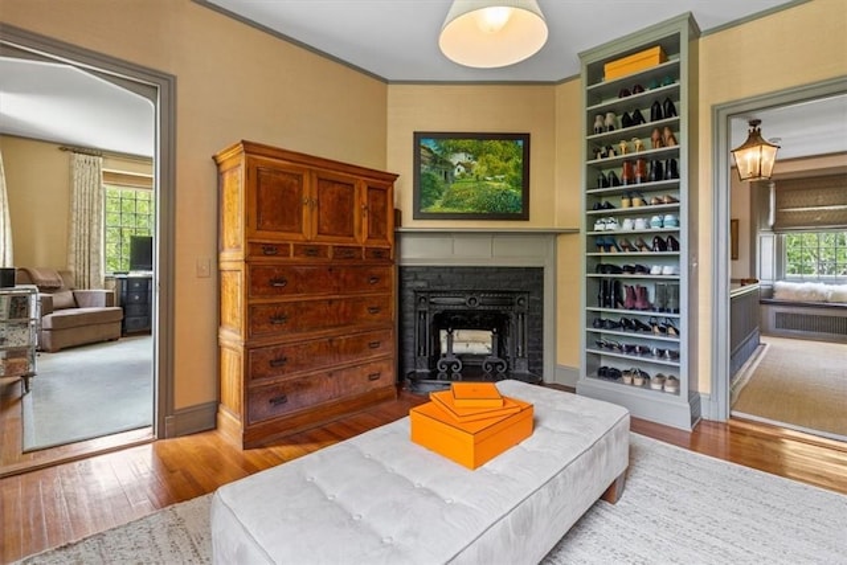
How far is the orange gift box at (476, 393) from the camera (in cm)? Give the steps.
Endpoints: (451, 394), (502, 395)
Physical size ≈ 21.6 cm
Size in the image = √((502 − 451)² + (395 − 394)²) = 51 px
Focal length ≈ 400 px
Distance from the camera = focal length × physical size ÷ size in the image = 400 × 21.6 ÷ 51 = 169.4 cm
